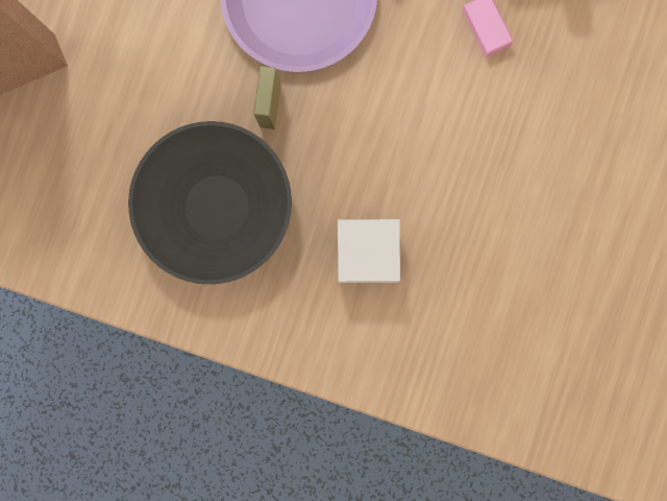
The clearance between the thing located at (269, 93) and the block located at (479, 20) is 7.0 inches.
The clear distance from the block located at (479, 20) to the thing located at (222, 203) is 8.2 inches.
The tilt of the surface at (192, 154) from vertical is 45°.
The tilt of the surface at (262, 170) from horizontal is 47°.
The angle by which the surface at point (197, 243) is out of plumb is 49°.
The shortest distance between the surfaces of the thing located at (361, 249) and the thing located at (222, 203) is 1.6 inches.
